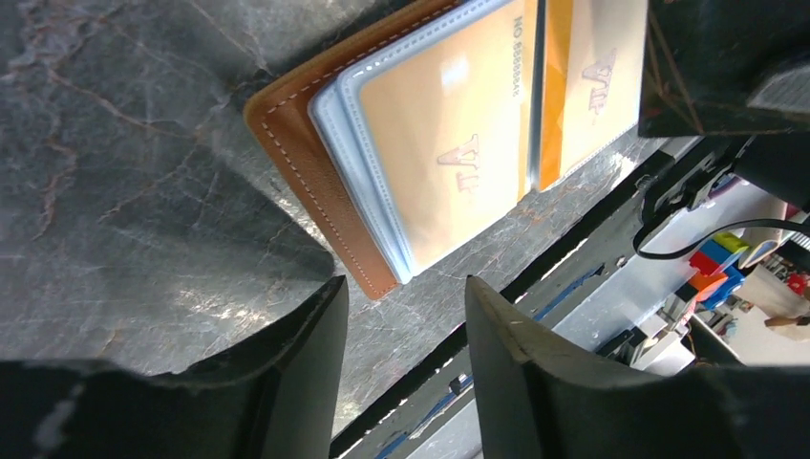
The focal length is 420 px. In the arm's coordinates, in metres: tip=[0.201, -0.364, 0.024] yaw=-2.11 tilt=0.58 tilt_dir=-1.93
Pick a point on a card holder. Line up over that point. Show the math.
Card holder: pixel (277, 109)
Where the gripper would land: (398, 273)
Offset right in the picture ≈ -0.028 m
Offset up in the picture ≈ 0.073 m
Picture right, in the arm's axes = (cos(yaw), sin(yaw)) = (cos(-2.11), sin(-2.11)) = (-0.513, -0.858)
Picture up, in the arm's axes = (-sin(yaw), cos(yaw)) = (0.858, -0.513)
Move = offset right × picture right + offset up × picture up = -0.028 × (-0.513, -0.858) + 0.073 × (0.858, -0.513) = (0.077, -0.013) m
Goal = tip + move = (0.201, -0.364) + (0.077, -0.013) = (0.278, -0.377) m
Distance to move = √(0.077² + (-0.013)²) = 0.078 m
Lined up before the move (within 0.02 m)? 0.078 ≥ 0.02, so no
